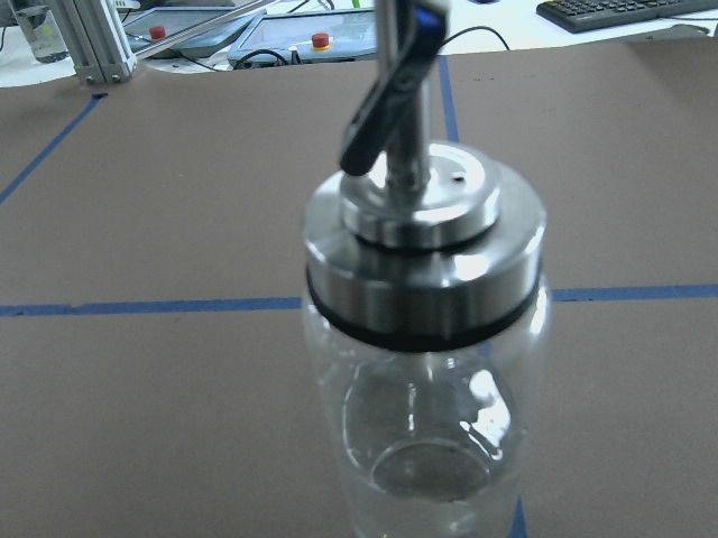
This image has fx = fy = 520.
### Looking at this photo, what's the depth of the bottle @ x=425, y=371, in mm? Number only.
116

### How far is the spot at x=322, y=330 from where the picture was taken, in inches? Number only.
4.5

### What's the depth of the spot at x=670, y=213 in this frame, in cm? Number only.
36.0

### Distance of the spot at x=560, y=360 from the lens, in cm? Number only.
27.7

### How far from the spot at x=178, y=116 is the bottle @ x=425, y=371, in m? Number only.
0.518

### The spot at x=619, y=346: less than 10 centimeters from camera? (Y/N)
N

